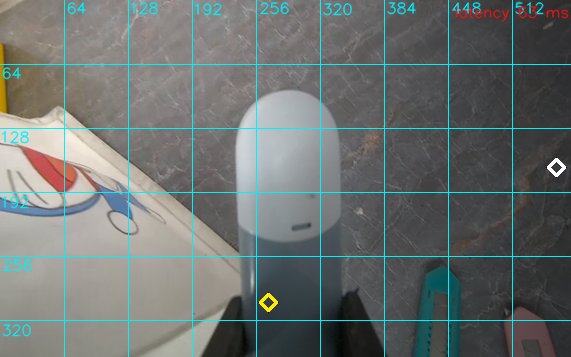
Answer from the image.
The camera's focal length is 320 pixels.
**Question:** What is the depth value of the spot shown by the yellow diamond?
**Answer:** I'd estimate 82mm.

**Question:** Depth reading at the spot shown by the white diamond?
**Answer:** Estimated at 234mm.

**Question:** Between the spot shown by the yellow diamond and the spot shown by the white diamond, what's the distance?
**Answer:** Just about 254mm.

